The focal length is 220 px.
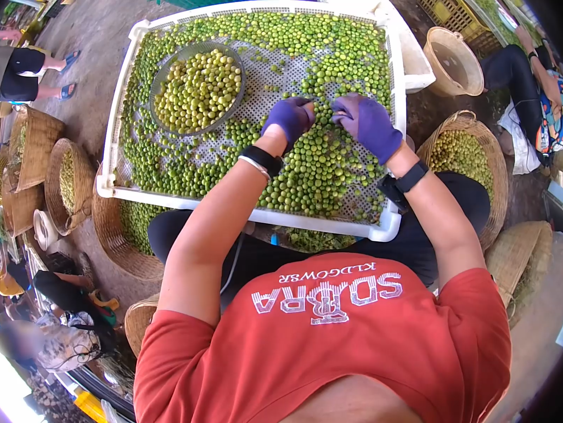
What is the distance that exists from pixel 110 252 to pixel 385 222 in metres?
1.04

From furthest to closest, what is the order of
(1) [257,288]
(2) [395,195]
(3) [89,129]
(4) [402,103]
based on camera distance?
(3) [89,129], (4) [402,103], (2) [395,195], (1) [257,288]

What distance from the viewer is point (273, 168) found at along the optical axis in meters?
0.33

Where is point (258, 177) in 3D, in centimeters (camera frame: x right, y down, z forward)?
(-3.3, -5.1, 31.8)

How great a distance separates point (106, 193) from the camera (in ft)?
1.54

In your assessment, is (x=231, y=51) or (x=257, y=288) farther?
(x=231, y=51)

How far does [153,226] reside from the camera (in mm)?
380

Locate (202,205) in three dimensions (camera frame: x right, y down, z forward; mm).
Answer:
(-112, -8, 292)

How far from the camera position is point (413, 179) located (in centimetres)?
29.8

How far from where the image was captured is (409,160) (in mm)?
293

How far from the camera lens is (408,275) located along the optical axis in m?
0.23

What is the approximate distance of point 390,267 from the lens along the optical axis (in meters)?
0.24

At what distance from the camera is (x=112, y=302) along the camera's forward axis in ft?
3.09

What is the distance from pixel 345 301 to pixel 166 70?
638mm

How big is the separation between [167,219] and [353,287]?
36.0 centimetres

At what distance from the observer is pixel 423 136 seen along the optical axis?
2.343 feet

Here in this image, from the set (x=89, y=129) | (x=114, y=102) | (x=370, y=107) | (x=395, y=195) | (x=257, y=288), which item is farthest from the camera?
(x=89, y=129)

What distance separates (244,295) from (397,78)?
0.54 meters

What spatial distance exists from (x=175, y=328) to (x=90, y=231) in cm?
129.7

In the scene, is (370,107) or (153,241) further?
(153,241)

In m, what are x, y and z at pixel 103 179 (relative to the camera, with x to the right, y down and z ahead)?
(-0.518, -0.093, 0.469)

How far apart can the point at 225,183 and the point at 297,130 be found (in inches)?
5.94
